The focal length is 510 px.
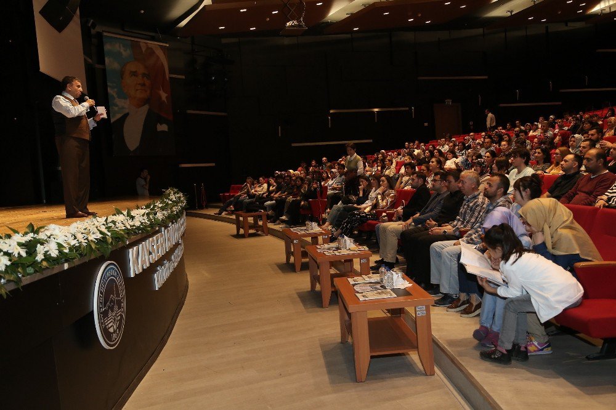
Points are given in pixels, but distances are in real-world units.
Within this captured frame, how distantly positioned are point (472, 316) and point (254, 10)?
1084cm

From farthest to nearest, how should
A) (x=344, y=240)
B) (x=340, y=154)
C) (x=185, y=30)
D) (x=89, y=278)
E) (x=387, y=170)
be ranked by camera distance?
(x=340, y=154) → (x=185, y=30) → (x=387, y=170) → (x=344, y=240) → (x=89, y=278)

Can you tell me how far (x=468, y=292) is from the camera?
3.99m

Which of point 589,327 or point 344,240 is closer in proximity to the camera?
point 589,327

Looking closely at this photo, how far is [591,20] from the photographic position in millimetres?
17406

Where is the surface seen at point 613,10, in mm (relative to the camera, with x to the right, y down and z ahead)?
(10195, -6512, 17109)

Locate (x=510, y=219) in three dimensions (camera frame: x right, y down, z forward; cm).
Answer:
(143, 10, 362)

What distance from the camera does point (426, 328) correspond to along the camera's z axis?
123 inches

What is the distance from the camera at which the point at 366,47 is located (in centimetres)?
1719

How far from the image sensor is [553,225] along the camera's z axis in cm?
341

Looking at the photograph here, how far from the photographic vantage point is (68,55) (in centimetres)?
901

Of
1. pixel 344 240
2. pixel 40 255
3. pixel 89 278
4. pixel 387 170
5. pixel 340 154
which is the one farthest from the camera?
pixel 340 154

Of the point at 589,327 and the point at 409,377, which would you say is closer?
the point at 589,327

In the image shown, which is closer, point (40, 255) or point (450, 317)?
point (40, 255)

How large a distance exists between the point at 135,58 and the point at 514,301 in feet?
42.3

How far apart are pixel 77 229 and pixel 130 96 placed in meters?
11.7

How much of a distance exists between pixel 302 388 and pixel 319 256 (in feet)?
6.65

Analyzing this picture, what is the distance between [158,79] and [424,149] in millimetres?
7683

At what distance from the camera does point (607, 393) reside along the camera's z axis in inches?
97.3

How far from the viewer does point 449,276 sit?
163 inches

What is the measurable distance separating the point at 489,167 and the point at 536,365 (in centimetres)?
499

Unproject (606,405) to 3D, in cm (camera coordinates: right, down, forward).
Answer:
(136, 92, 234)

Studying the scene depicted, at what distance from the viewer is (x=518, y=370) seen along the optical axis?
282cm
